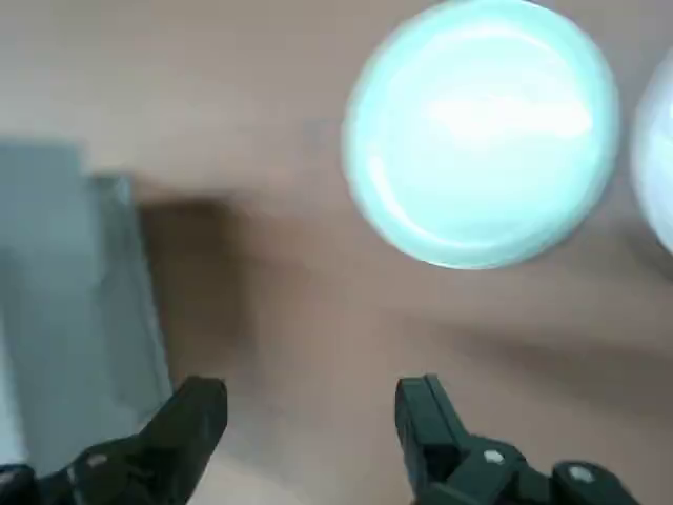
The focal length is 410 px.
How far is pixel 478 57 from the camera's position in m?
0.291

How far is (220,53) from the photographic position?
43.0 cm

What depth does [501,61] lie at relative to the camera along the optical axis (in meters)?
0.284

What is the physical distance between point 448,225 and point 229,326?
0.297 meters

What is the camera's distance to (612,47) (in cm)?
25.1

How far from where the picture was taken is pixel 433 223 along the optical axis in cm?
32.9

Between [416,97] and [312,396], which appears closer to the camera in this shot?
[416,97]

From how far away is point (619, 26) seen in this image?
248 mm

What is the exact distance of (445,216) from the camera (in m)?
0.323

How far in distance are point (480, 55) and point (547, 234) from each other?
13.7 cm

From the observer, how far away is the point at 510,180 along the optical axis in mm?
293

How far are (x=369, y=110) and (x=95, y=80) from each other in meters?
0.454

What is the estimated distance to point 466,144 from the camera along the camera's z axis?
0.307 m

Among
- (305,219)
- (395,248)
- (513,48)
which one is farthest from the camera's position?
(305,219)

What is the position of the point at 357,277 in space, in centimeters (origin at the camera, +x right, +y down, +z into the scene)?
(1.6, 1.9, 37.9)

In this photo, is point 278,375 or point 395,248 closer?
point 395,248

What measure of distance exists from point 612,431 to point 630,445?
0.013 meters

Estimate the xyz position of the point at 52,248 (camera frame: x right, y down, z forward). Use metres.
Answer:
(-0.210, -0.006, 0.294)

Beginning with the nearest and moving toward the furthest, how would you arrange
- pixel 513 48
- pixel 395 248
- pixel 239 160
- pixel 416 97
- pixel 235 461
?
pixel 513 48 → pixel 416 97 → pixel 395 248 → pixel 239 160 → pixel 235 461

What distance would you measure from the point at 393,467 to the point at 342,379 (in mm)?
96

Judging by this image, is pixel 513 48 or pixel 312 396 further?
pixel 312 396

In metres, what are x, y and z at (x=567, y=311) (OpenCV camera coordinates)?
(0.162, 0.039, 0.287)

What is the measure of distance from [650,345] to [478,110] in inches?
7.75
